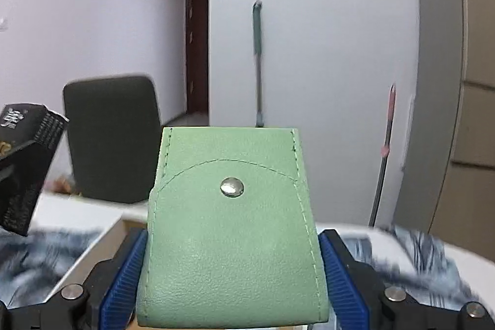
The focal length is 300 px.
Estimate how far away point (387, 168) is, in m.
1.289
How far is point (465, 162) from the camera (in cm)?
73.1
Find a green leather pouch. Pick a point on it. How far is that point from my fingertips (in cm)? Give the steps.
Where the fingertips would meet: at (232, 237), depth ≈ 12.9 cm
Green leather pouch: at (232, 255), depth ≈ 10.8 cm
Forward = object depth − fingertip depth = 10.8 − 12.9 = -2.1 cm
Right of the fingertips ≈ 0.0 cm
Down from the fingertips ≈ 0.1 cm
Straight-line distance = √(forward² + right² + down²) = √((-2.1)² + 0.0² + 0.1²) = 2.1 cm
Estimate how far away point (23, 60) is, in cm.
156.2
